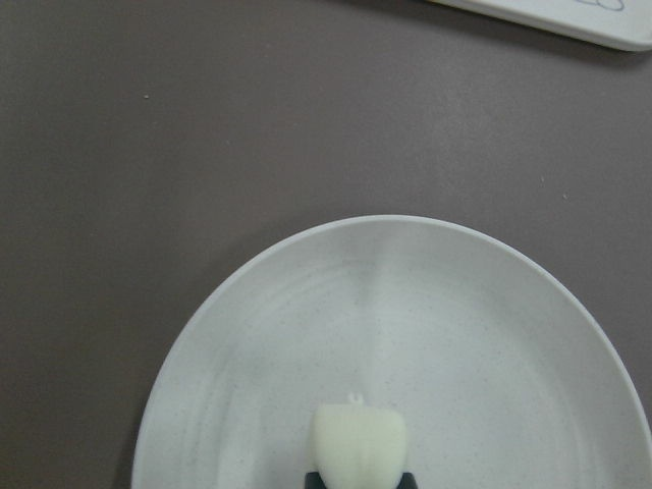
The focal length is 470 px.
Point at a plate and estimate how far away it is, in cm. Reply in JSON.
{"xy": [420, 316], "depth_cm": 21.5}
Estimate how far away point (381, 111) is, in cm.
25.3
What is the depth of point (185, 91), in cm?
24.4
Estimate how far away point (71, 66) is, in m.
0.242
